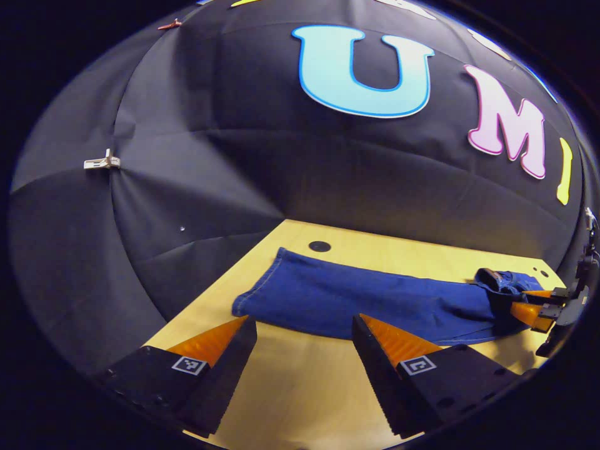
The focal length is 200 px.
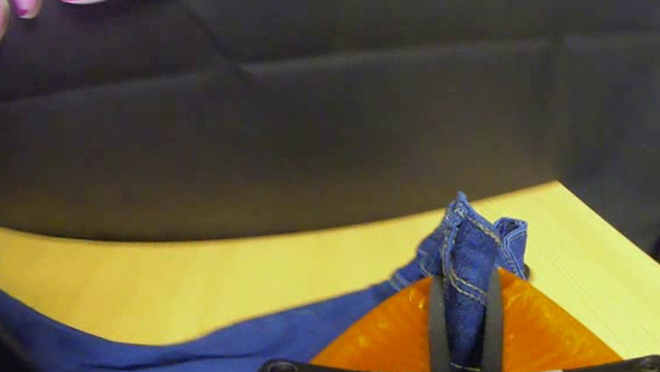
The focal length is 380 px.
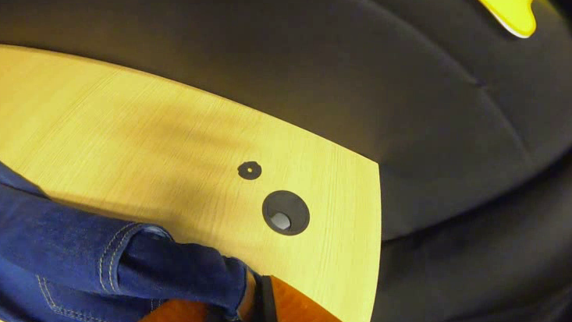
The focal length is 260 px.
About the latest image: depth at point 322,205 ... 328 mm
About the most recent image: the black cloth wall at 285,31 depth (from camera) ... 210 mm
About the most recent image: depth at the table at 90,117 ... 242 mm
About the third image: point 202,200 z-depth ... 258 mm
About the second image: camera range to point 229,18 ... 263 mm
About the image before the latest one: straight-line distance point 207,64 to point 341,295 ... 254 mm
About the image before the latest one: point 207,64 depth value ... 289 mm
